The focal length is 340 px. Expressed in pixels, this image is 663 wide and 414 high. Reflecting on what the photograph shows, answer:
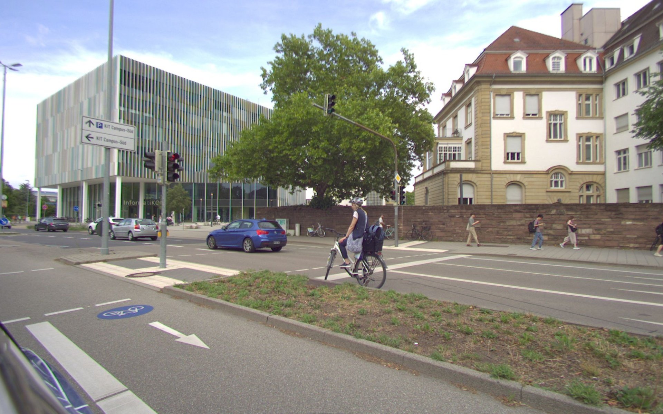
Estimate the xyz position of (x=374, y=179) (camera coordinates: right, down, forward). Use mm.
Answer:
(3762, -1957, 26883)

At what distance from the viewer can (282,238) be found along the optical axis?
13530 millimetres

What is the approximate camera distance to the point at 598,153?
1324 inches

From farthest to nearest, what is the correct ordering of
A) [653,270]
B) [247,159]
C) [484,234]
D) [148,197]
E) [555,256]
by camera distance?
[148,197] → [247,159] → [484,234] → [555,256] → [653,270]

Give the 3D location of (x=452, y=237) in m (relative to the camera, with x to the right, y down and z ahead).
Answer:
(7.77, 1.92, 21.26)

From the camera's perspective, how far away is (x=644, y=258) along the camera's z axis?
43.7ft

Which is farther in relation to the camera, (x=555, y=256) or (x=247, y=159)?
(x=247, y=159)

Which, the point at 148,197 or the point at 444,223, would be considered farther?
the point at 148,197

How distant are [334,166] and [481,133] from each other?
18.5 metres

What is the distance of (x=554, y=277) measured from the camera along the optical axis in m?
8.93

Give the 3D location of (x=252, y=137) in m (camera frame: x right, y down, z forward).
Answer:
(-5.57, -5.00, 26.02)

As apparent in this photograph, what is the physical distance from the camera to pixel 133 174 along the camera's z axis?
5972cm

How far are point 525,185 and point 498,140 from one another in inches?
197

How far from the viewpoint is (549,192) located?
33319mm

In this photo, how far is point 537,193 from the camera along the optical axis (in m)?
33.4

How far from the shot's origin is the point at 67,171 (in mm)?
70579

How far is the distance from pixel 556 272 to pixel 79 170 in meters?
79.0

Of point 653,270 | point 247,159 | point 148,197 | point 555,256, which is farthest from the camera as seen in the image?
point 148,197

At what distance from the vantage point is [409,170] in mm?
32396

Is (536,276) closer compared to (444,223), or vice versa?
(536,276)

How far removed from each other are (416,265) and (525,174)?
28.3 m

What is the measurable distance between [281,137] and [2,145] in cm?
2600

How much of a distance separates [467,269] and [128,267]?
983 centimetres
